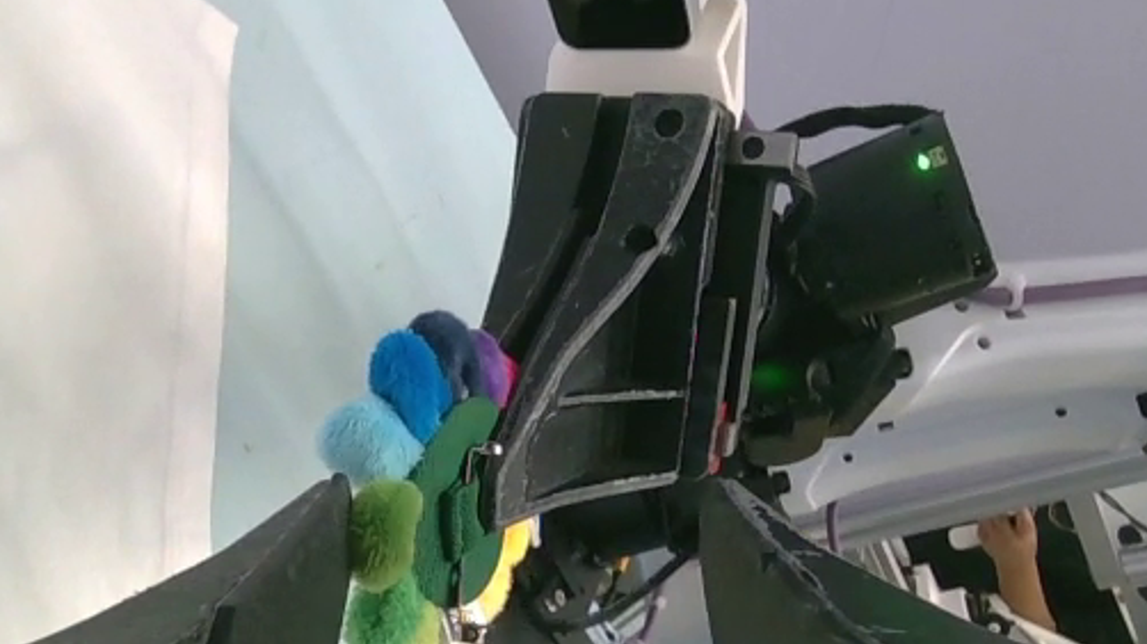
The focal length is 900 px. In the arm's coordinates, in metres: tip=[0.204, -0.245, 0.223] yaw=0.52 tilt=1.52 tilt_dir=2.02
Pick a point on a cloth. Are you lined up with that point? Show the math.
Cloth: at (10, 110)
Spot straight below the gripper: (418, 531)
Offset right in the image ≈ -0.043 m
Offset up in the image ≈ 0.213 m
Image right, in the arm's axes = (cos(yaw), sin(yaw)) = (cos(0.52), sin(0.52)) = (0.868, 0.497)
Image up, in the arm's axes = (-sin(yaw), cos(yaw)) = (-0.497, 0.868)
Move = offset right * image right + offset up * image up = -0.043 * (0.868, 0.497) + 0.213 * (-0.497, 0.868) = (-0.143, 0.164) m
New position = tip + move = (0.204, -0.245) + (-0.143, 0.164) = (0.061, -0.081) m
Length of the move = sqrt((-0.143)^2 + 0.164^2) = 0.218 m
Lined up (within 0.02 m)? 0.218 >= 0.02, so no
